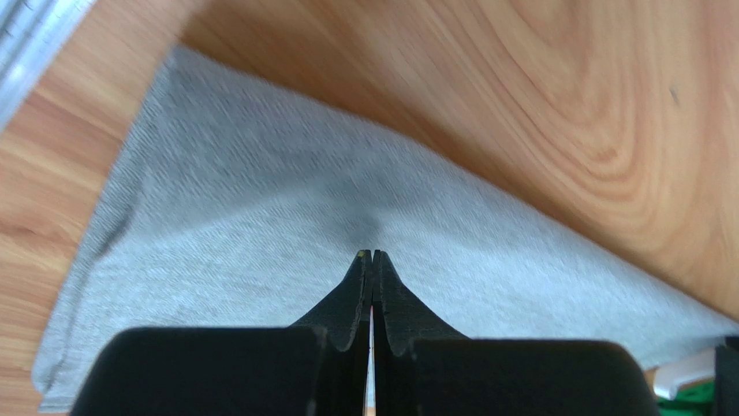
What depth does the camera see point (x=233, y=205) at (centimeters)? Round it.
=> I'd estimate 12 cm.
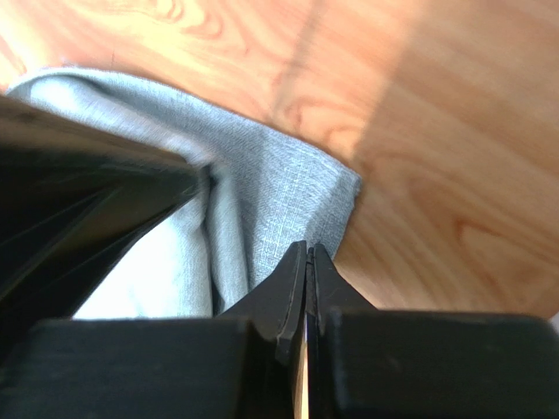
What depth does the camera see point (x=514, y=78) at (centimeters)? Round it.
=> I'd estimate 9 cm.
